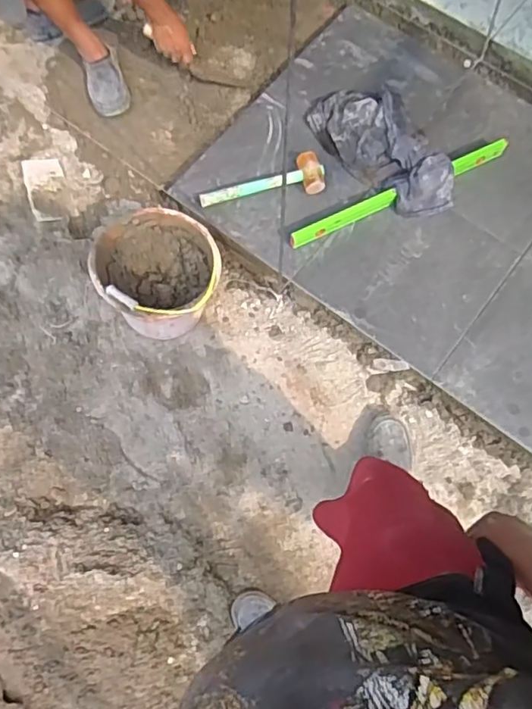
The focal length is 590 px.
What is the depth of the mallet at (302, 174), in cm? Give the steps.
Edge pixels: (201, 207), (318, 159)
Physical size: about 32.2 cm
Apparent size = sqrt((318 - 201)^2 + (207 - 159)^2) = 126 px
Distance = focal length * physical size / apparent size = 590 * 32.2 / 126 = 150.8 cm
